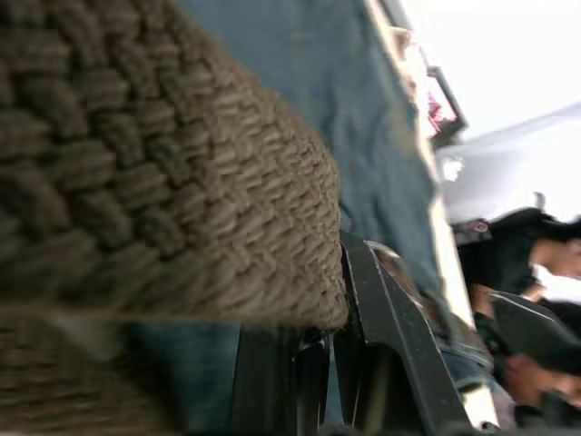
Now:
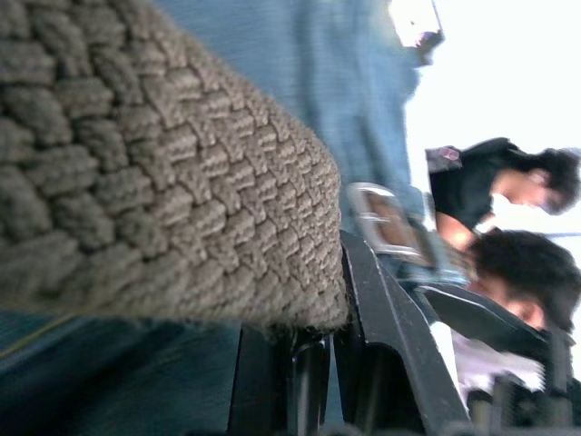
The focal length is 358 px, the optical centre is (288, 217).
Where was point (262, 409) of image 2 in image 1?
on the gripper
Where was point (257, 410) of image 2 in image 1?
on the gripper
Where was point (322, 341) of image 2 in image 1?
on the gripper
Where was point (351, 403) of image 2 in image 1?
on the gripper
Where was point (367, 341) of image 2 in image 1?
on the gripper
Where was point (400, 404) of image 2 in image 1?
on the gripper
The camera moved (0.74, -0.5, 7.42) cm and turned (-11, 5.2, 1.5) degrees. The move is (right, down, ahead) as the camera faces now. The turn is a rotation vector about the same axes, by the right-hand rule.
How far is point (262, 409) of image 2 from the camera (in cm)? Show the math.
Match in image 1: it moves with the camera, so can't triangulate
Depth: about 5.6 cm
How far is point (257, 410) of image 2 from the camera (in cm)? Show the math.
Match in image 1: it moves with the camera, so can't triangulate
Depth: about 5.6 cm
